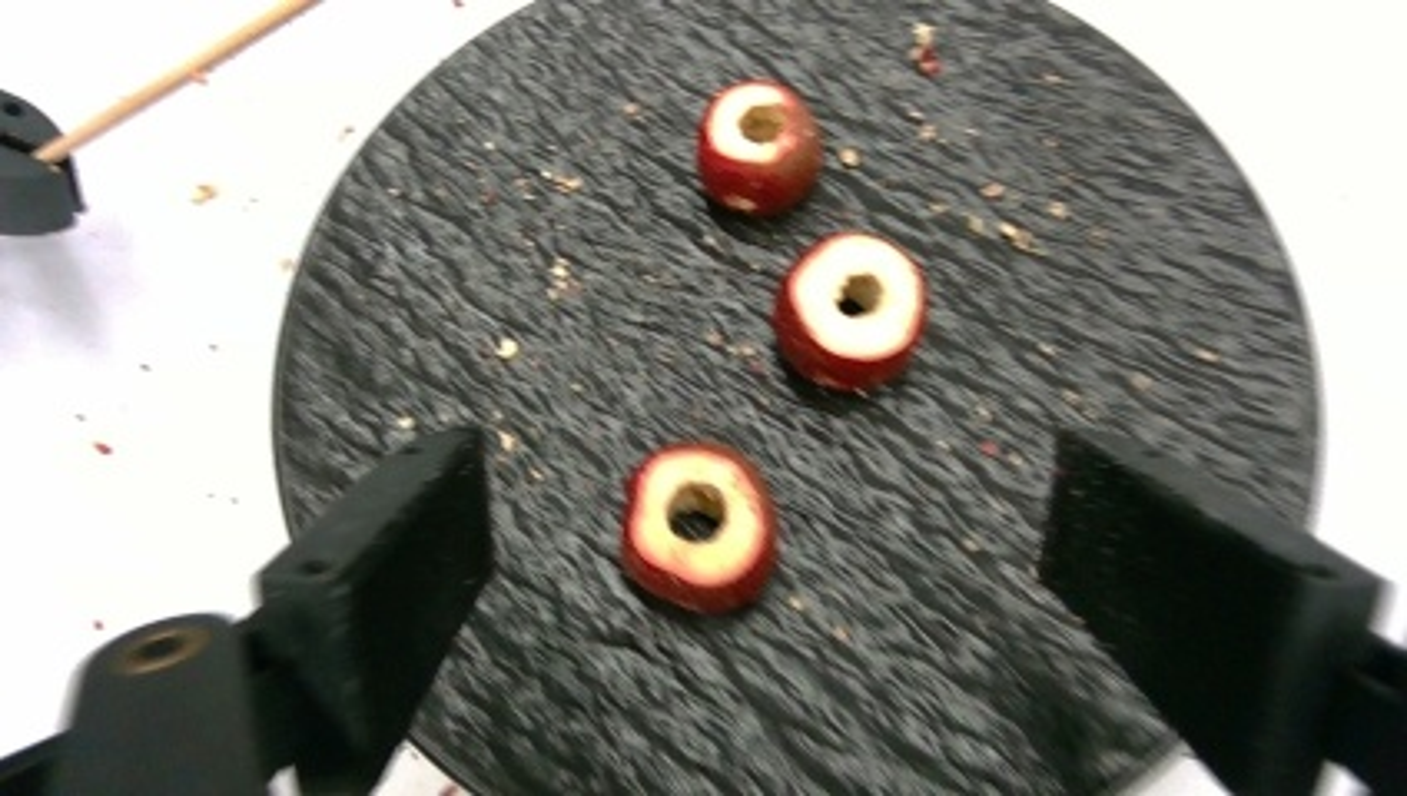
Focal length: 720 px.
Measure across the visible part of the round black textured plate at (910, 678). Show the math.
Real span ≈ 20.4 cm
Edge pixels: (280, 399), (1312, 393)
Apparent span = √((1312 - 280)² + (399 - 393)²) = 1032 px
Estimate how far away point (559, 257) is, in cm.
17.1
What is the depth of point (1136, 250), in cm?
15.4
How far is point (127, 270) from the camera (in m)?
0.193
